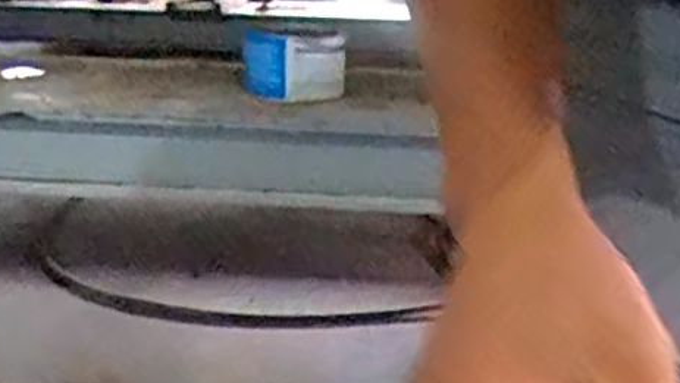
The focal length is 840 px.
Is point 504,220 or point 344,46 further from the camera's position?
point 344,46

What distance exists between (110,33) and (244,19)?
0.460 metres

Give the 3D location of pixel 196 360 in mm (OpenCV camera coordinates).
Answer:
(-268, 314, 1579)

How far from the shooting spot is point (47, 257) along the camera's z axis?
195.2 centimetres

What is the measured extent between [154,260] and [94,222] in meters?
0.194

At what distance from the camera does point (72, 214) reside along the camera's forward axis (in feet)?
6.632

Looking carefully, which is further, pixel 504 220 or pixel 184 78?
pixel 184 78

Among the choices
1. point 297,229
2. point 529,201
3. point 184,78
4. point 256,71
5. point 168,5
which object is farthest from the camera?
point 168,5

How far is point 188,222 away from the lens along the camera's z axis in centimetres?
200.6

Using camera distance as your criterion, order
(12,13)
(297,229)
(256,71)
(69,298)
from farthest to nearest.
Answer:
1. (12,13)
2. (297,229)
3. (69,298)
4. (256,71)

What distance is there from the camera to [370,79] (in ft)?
4.203

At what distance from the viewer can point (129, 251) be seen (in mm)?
1974

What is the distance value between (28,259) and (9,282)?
0.111 meters

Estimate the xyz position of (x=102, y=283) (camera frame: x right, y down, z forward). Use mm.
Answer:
(-530, 206, 1884)

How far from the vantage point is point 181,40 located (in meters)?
2.350

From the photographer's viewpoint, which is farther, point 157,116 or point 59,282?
point 59,282

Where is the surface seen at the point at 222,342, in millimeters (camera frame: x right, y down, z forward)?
(-228, 294, 1647)

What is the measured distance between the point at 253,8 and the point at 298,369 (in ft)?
4.432

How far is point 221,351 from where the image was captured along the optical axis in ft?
5.282

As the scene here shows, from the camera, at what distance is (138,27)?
7.625ft

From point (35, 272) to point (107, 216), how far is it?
27.1cm

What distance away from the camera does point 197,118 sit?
1145mm

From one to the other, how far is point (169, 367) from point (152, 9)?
4.115 feet
